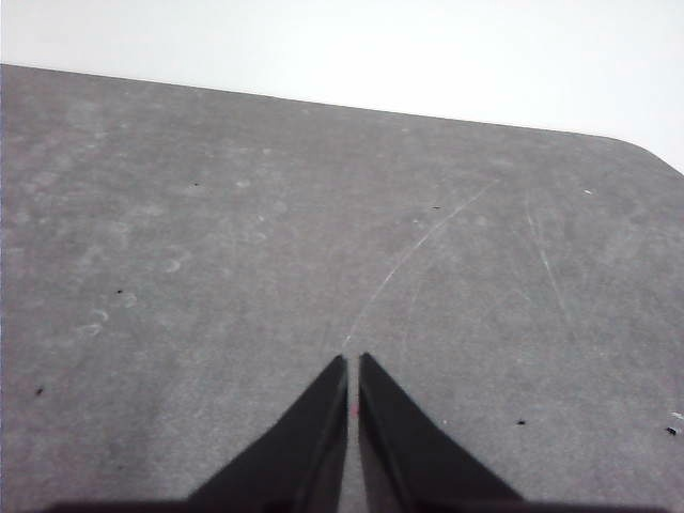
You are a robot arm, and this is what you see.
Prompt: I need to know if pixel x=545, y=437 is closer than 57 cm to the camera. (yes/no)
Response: Yes

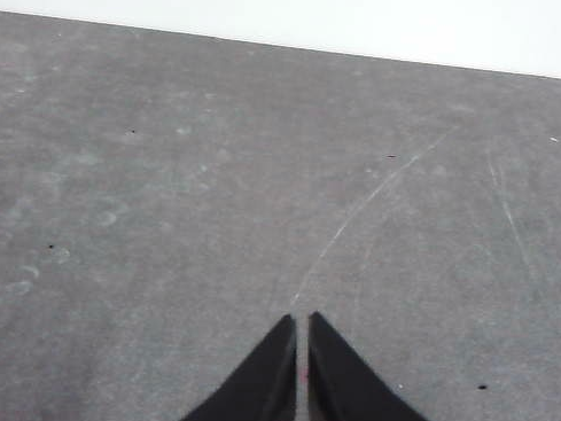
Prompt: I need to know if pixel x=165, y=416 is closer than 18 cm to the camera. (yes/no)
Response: No

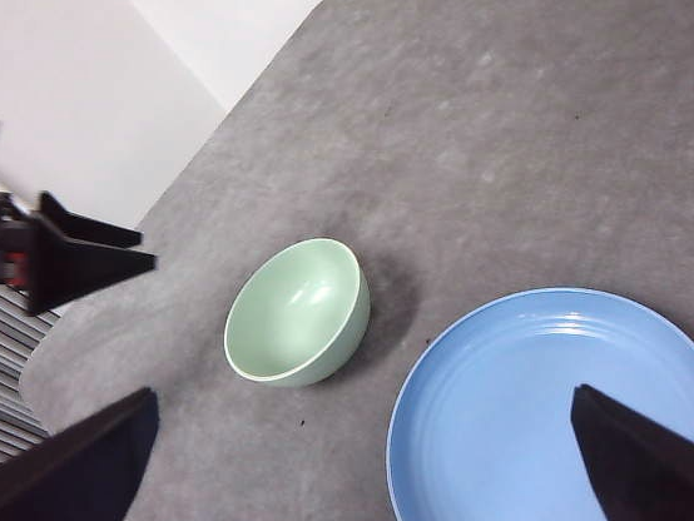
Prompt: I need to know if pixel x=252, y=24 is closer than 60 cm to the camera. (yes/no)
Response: No

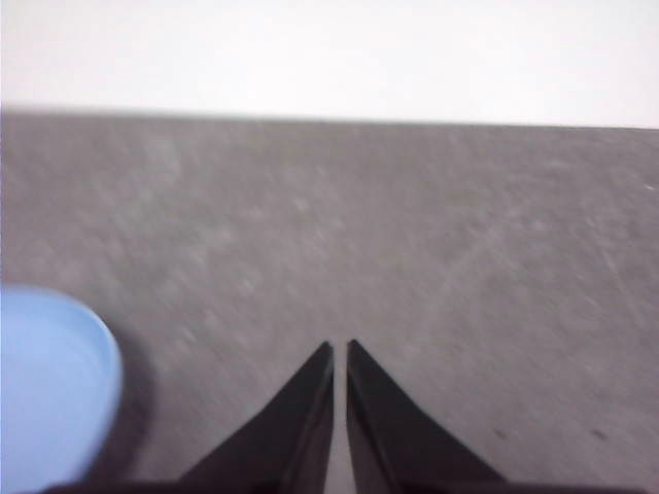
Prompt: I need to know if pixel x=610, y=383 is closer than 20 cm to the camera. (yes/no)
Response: No

